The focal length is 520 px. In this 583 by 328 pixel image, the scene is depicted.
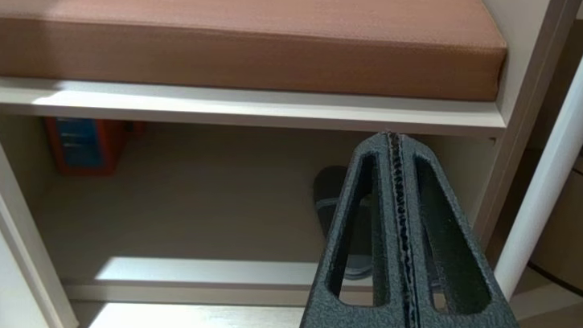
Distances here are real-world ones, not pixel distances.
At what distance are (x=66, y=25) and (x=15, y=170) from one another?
0.39m

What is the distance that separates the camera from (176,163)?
3.641ft

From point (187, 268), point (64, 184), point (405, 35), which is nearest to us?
point (405, 35)

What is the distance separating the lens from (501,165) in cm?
68.9

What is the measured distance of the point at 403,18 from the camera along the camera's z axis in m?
0.68

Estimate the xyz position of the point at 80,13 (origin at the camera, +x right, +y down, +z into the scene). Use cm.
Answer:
(-25.4, -18.3, 66.2)

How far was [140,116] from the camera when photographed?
0.68 metres

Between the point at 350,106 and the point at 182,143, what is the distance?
0.57 meters

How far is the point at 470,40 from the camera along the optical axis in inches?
25.63

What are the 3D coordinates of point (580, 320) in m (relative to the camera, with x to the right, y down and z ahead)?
(0.528, 0.287, 0.891)

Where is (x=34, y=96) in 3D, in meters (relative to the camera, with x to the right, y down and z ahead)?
(-0.319, -0.084, 0.680)

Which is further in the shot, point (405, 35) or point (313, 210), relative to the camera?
point (313, 210)

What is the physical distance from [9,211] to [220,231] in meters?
0.38

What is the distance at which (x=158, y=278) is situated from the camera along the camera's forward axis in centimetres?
90.3

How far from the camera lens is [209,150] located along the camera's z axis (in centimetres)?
114.0

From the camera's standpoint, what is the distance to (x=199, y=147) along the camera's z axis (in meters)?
1.14

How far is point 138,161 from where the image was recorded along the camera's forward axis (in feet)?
3.65

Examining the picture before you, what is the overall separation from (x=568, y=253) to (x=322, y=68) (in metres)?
0.59

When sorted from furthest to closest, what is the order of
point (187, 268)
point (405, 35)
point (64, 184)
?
point (64, 184), point (187, 268), point (405, 35)

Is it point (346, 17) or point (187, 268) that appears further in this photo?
point (187, 268)

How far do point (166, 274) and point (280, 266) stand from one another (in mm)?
195

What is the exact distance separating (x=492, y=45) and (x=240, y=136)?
651 mm
